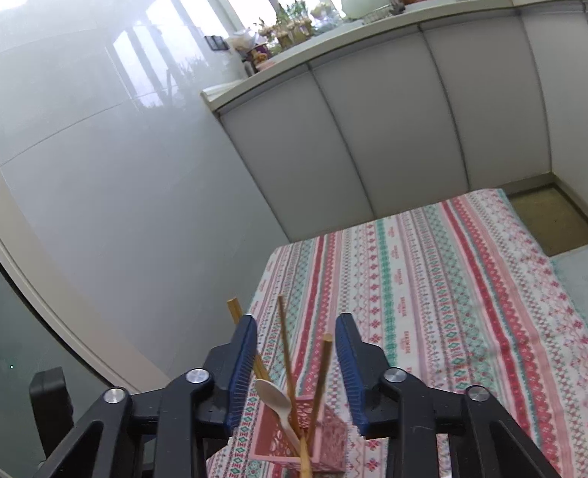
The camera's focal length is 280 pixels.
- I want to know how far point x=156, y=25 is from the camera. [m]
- That's 0.732 m.
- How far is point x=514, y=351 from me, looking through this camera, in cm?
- I'd estimate 25.9 cm.
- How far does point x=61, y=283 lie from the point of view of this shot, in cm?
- Roughly 31.8 cm.
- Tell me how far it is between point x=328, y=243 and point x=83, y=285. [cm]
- Looks like 55.8 cm.
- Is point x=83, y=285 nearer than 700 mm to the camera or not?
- Yes.
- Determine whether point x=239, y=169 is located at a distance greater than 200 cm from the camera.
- No.
